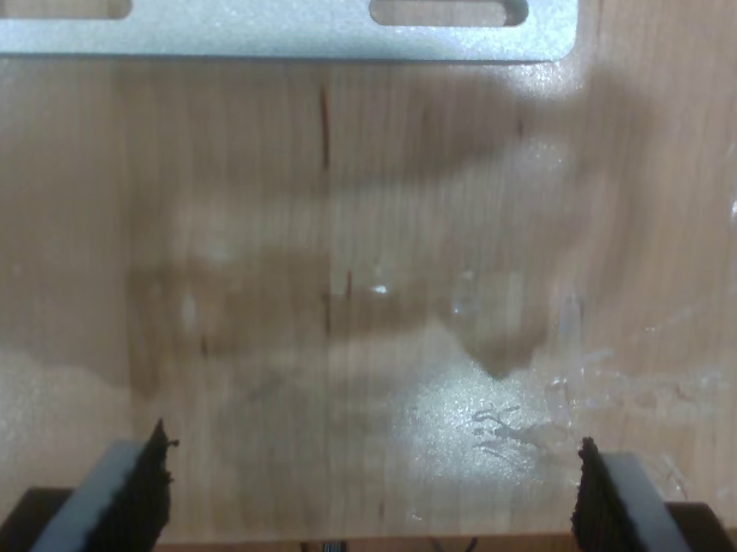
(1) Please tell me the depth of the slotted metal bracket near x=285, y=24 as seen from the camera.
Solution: 140 mm.
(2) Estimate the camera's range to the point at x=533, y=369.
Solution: 167 mm.
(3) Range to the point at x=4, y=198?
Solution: 150 mm.
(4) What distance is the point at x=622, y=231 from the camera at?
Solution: 159 mm.
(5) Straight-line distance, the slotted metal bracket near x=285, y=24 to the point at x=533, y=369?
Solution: 92 mm.
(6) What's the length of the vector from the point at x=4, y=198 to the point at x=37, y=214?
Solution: 7 mm.
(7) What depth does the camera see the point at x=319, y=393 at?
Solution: 166 mm.
